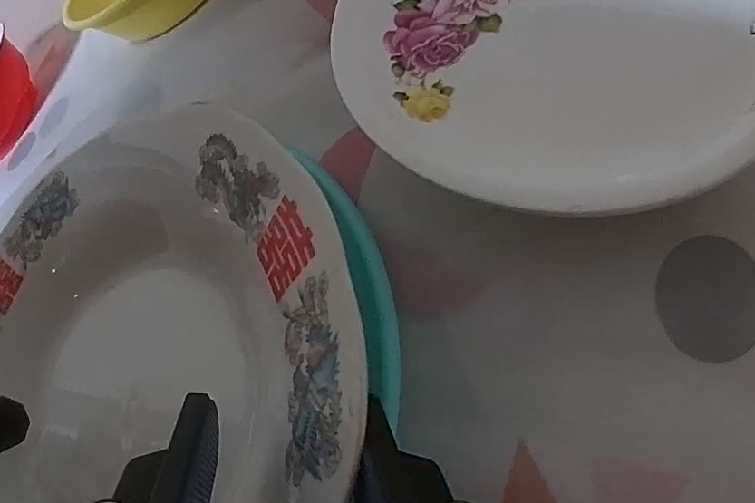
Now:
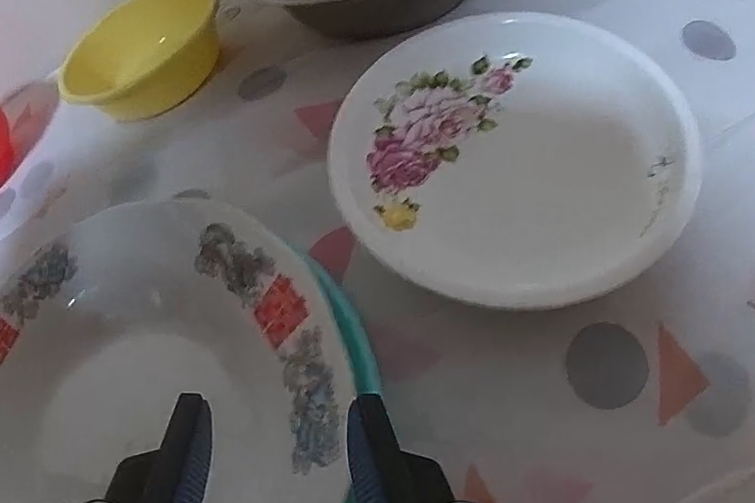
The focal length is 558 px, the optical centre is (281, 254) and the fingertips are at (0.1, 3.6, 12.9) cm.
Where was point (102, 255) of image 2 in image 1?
[102, 183]
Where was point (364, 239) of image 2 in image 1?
[381, 144]
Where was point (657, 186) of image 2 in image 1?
out of view
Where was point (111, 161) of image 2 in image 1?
[124, 85]
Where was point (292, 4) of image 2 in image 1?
out of view
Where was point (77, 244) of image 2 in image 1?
[76, 173]
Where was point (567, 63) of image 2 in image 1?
out of view
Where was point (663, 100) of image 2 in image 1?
out of view
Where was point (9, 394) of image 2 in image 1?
[13, 347]
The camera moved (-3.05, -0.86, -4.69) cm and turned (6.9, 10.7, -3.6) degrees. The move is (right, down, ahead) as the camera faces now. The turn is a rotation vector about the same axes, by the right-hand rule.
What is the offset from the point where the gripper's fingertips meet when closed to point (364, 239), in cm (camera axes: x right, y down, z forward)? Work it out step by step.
In image 1: (381, 144)
Lens distortion: small
With the camera's turn undone = (381, 144) rotated by (-6.9, -10.7, 3.6) degrees = (279, 217)
Disparity in x = 279 - 364 = -85 px
Pixels from centre = 279 - 281 = -2 px
Depth = (focal length · move right - pixels from centre · move ahead) / disparity = (558 · (-3.05) - (-2) · (-4.69)) / (-85) = (-1701.9 - 9.38) / (-85) = -1711.28 / (-85) = 20.1 cm
Right of the camera = (x - centre x) · depth / focal length = (364 - 281) · 20.1 / 558 = 3.0 cm
Down from the camera = (y - centre y) · depth / focal length = (239 - 254) · 20.1 / 558 = -0.5 cm
From the fingertips = (right, down, depth) - fingertips = (3.0, -0.5, 20.1) - (0.1, 3.6, 12.9) = (2.9, -4.1, 7.2) cm
Between the fingers? no
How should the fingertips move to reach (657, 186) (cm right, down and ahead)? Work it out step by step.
In image 1: out of view, so can't triangulate
Estimated depth ≈ 17.3 cm
Right of the camera ≈ 14.1 cm
Down from the camera ≈ -2.5 cm
From the fingertips = (right, down, depth) - fingertips = (14.1, -2.5, 17.3) - (0.1, 3.6, 12.9) = (14.0, -6.1, 4.4) cm
Between the fingers? no
